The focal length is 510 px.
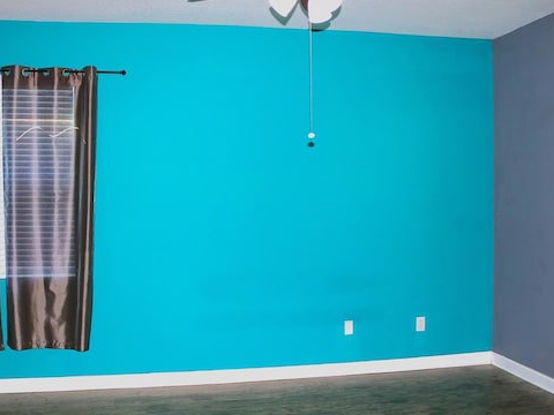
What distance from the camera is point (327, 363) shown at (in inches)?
144

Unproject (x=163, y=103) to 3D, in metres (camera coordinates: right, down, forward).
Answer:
(-0.76, -0.70, 3.42)

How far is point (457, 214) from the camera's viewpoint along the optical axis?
3.83 metres

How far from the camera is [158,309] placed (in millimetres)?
3444

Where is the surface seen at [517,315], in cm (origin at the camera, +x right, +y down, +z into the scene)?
(171, 77, 368)

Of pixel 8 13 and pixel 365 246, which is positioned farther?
pixel 365 246

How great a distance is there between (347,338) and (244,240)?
1.03m

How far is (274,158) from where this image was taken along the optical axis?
3.56 meters

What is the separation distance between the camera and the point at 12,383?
130 inches

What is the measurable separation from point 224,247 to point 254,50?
1.37 m

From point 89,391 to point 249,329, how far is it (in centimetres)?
113

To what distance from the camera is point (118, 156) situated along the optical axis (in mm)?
3383

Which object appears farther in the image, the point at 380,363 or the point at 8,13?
the point at 380,363

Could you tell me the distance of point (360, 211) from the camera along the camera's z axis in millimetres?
3682

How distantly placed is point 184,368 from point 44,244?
4.04ft

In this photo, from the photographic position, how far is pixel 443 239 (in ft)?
12.5

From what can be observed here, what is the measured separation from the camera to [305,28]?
356 centimetres

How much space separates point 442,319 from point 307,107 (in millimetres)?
1850

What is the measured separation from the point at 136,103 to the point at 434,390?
2734 mm

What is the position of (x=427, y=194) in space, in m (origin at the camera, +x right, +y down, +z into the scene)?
(1.10, -0.10, 3.78)
